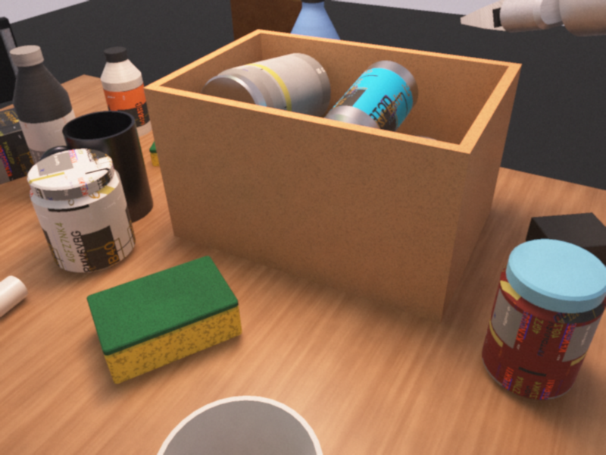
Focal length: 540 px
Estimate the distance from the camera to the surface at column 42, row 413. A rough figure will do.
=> 415mm.
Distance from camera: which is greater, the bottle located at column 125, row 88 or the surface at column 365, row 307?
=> The bottle located at column 125, row 88.
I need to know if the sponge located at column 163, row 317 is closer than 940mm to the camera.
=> Yes.
